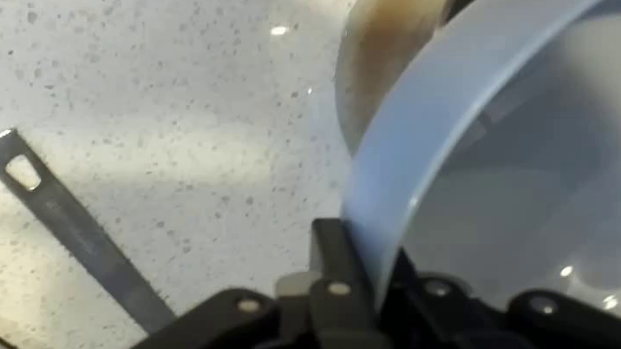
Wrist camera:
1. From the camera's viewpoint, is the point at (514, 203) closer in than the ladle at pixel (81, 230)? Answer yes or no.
Yes.
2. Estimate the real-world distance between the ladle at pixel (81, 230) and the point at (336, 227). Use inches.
It comes to 7.7 in.
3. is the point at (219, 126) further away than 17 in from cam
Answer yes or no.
No.
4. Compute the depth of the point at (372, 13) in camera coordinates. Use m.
0.334 m from the camera.
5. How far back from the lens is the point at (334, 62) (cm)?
I'd say 35.4 cm.
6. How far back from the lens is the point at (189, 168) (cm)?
It's roughly 33.1 cm from the lens.
